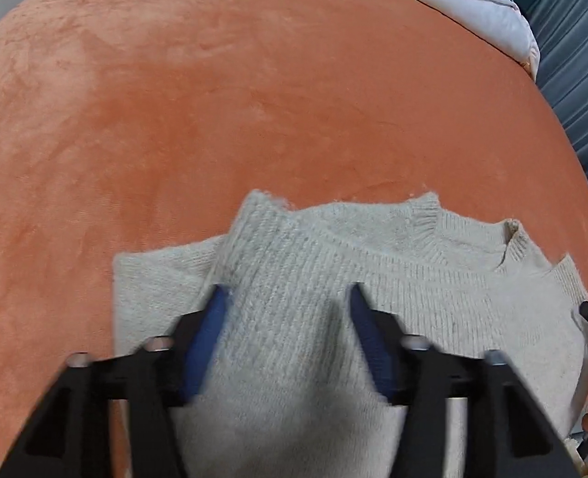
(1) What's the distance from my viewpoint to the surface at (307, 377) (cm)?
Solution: That's 13.4 cm.
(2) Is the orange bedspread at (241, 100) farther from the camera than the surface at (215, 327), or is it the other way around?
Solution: The orange bedspread at (241, 100).
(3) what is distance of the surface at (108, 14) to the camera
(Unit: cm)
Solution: Somewhere near 19.4 cm.
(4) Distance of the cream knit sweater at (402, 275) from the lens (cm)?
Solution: I'd say 17.6 cm.
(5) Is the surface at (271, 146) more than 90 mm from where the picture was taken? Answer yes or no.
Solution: yes
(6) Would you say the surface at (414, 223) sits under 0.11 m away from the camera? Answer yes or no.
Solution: no
